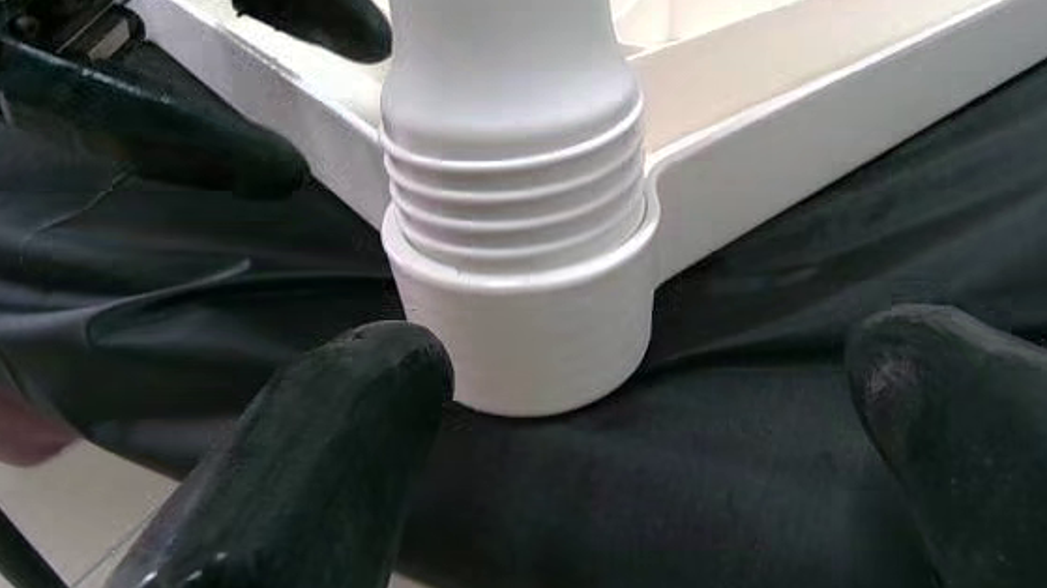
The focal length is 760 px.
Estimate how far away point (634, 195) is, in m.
0.146
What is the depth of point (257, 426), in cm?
6.9
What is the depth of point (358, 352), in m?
0.082
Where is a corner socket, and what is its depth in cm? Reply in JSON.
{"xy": [516, 302], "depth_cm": 14.0}
